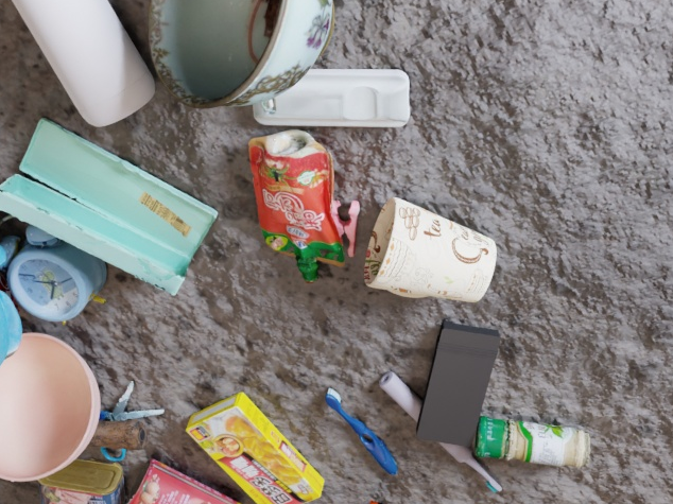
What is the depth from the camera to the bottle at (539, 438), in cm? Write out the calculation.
Edge pixels: (477, 435), (590, 449)
Actual span across the line of sight ≈ 11.3 cm
Span in the image = √((590 - 477)² + (449 - 435)²) = 114 px
Focal length ≈ 970 px
Distance = focal length × actual span / span in the image = 970 × 11.3 / 114 = 96.1 cm
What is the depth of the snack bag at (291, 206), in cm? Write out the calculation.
Edge pixels: (285, 131), (309, 282)
Actual span across the line of sight ≈ 13.8 cm
Span in the image = √((309 - 285)² + (282 - 131)²) = 153 px
Distance = focal length × actual span / span in the image = 970 × 13.8 / 153 = 87.5 cm
